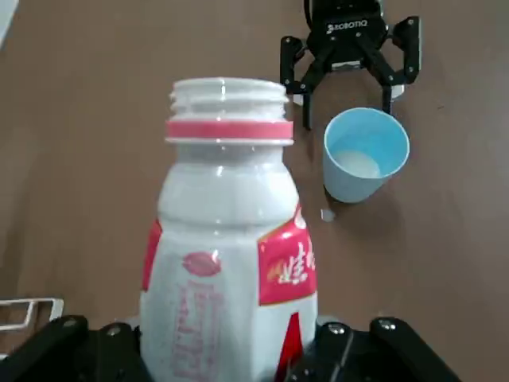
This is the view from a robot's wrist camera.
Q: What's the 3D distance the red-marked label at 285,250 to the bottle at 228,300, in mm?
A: about 20 mm
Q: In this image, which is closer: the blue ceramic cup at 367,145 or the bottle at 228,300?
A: the bottle
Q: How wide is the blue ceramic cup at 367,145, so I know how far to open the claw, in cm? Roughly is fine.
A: about 9 cm
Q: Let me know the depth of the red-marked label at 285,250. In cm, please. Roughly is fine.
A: about 9 cm
